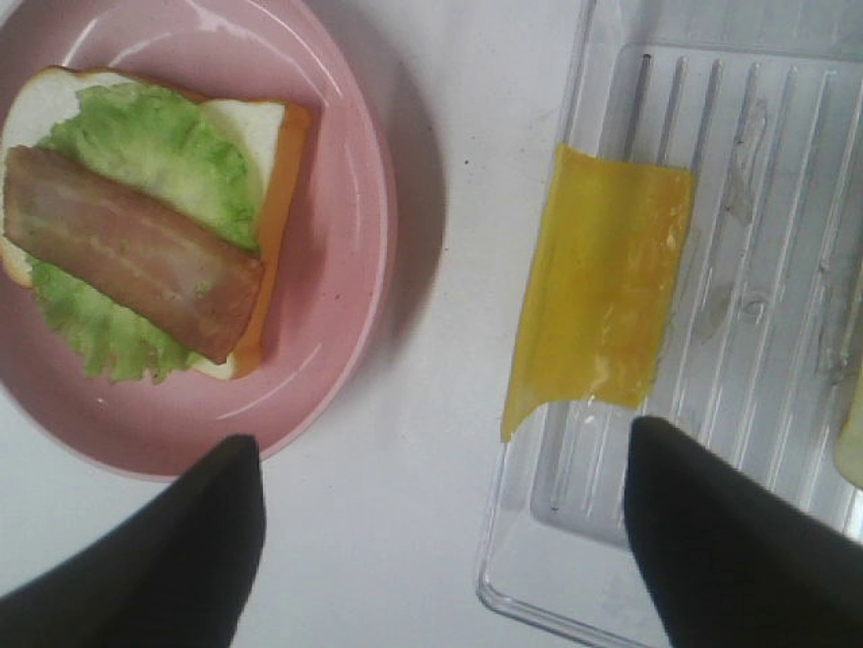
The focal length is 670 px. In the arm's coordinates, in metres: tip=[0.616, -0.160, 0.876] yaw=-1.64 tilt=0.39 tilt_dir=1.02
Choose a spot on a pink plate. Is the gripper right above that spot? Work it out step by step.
Pink plate: at (220, 47)
Spot straight below the gripper: (517, 366)
Gap right in the image ≈ -0.138 m
Gap up in the image ≈ 0.102 m
Image right, in the arm's axes = (cos(yaw), sin(yaw)) = (cos(-1.64), sin(-1.64)) = (-0.069, -0.998)
Image up, in the arm's axes = (-sin(yaw), cos(yaw)) = (0.998, -0.069)
Move = gap right · image right + gap up · image up = -0.138 · (-0.069, -0.998) + 0.102 · (0.998, -0.069) = (0.111, 0.131) m
Goal = tip + move = (0.616, -0.160) + (0.111, 0.131) = (0.727, -0.029) m
Distance to move = √(0.111² + 0.131²) = 0.172 m
Lined up (within 0.02 m)? 0.172 ≥ 0.02, so no
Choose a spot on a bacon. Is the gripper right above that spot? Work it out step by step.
Bacon: at (117, 239)
Spot straight below the gripper: (517, 366)
Gap right in the image ≈ -0.169 m
Gap up in the image ≈ 0.025 m
Image right, in the arm's axes = (cos(yaw), sin(yaw)) = (cos(-1.64), sin(-1.64)) = (-0.069, -0.998)
Image up, in the arm's axes = (-sin(yaw), cos(yaw)) = (0.998, -0.069)
Move = gap right · image right + gap up · image up = -0.169 · (-0.069, -0.998) + 0.025 · (0.998, -0.069) = (0.037, 0.167) m
Goal = tip + move = (0.616, -0.160) + (0.037, 0.167) = (0.653, 0.007) m
Distance to move = √(0.037² + 0.167²) = 0.171 m
Lined up (within 0.02 m)? 0.171 ≥ 0.02, so no
